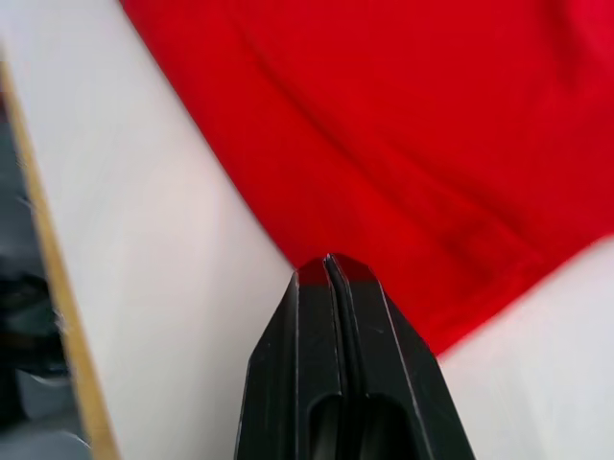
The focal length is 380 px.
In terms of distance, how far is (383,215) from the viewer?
12.4 cm

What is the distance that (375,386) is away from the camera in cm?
5.6

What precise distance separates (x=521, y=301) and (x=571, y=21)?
0.135 meters

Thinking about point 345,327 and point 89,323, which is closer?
point 345,327

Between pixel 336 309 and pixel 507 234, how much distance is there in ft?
0.244

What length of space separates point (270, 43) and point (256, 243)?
0.098 metres

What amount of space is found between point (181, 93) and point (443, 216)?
121 mm

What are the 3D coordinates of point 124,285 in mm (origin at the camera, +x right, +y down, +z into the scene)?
(-61, 19, 123)

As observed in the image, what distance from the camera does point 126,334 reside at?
116mm

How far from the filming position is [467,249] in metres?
0.115

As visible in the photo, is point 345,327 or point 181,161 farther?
point 181,161

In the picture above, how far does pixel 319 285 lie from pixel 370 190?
0.209ft

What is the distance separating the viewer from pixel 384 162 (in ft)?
0.437

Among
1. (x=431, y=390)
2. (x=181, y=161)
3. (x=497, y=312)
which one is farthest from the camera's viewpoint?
(x=181, y=161)

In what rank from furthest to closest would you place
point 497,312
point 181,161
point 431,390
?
point 181,161 → point 497,312 → point 431,390

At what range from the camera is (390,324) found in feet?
0.216

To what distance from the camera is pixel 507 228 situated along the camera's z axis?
117mm

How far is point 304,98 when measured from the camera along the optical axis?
0.154 m

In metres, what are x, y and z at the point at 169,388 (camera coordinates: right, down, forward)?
(-0.039, 0.046, 0.106)

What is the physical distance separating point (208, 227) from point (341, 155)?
54 millimetres

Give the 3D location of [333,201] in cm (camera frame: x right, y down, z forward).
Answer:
(0.9, -0.9, 12.9)

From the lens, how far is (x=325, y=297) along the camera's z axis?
0.232ft

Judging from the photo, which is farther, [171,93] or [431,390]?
[171,93]
